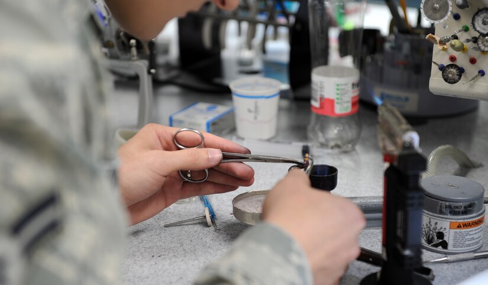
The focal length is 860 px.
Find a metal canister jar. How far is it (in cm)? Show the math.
Pixel: (452, 214)
Opposite edges: (451, 175), (453, 253)
Size in pixels = √((453 - 451)² + (253 - 175)²) = 78 px
Real size ≈ 7.8 cm
Depth = focal length × real size / size in pixels = 860 × 7.8 / 78 = 86.0 cm
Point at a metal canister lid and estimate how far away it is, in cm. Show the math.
Pixel: (452, 195)
Opposite edges: (425, 191), (482, 199)
Size in pixels = √((482 - 425)² + (199 - 191)²) = 58 px
Real size ≈ 5.8 cm
Depth = focal length × real size / size in pixels = 860 × 5.8 / 58 = 86.0 cm
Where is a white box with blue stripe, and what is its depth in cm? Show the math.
Pixel: (205, 117)
Opposite edges: (170, 116), (233, 119)
Size in pixels = √((233 - 170)² + (119 - 116)²) = 63 px
Real size ≈ 8.9 cm
Depth = focal length × real size / size in pixels = 860 × 8.9 / 63 = 121.5 cm
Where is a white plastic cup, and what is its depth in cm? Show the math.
Pixel: (255, 106)
Opposite edges: (254, 76), (257, 138)
Size in pixels = √((257 - 254)² + (138 - 76)²) = 62 px
Real size ≈ 8.5 cm
Depth = focal length × real size / size in pixels = 860 × 8.5 / 62 = 117.9 cm
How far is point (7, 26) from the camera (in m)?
0.60
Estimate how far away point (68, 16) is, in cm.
64.8
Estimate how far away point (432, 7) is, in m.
0.93
